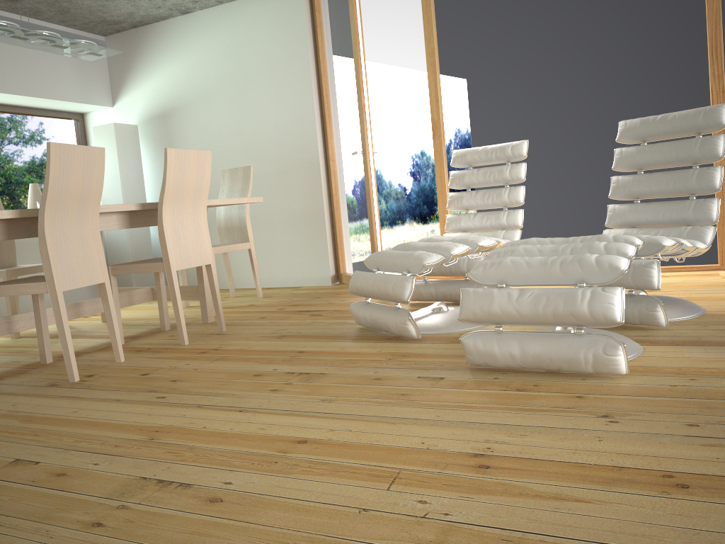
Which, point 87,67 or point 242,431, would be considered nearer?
point 242,431

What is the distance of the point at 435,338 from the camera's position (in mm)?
2884

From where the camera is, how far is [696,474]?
1.34m

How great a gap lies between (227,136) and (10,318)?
2.68m

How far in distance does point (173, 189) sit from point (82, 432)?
1543mm

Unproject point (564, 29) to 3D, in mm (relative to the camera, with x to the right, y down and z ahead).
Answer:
(1405, -1555, 4363)

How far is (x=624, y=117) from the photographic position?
168 inches

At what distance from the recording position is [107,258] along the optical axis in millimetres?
5672

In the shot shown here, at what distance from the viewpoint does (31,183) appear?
567 cm

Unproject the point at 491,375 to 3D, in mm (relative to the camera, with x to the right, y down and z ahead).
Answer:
(454, 431, 2218)

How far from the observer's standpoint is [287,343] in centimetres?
306

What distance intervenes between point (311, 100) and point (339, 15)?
0.75 m

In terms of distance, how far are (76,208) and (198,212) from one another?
761mm

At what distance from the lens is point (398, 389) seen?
7.06 ft

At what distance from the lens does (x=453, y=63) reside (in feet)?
15.5

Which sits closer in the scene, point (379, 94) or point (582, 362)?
point (582, 362)

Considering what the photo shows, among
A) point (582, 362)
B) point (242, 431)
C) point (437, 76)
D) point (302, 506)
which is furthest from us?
point (437, 76)

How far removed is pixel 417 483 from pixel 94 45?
3.40 m

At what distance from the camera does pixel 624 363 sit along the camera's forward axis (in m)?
2.02

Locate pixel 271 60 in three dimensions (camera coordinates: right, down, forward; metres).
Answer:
(-0.76, -1.60, 5.21)

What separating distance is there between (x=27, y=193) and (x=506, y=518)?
5.59 metres

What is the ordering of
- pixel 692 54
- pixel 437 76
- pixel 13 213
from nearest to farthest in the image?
pixel 13 213 < pixel 692 54 < pixel 437 76

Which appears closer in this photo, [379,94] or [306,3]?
[306,3]
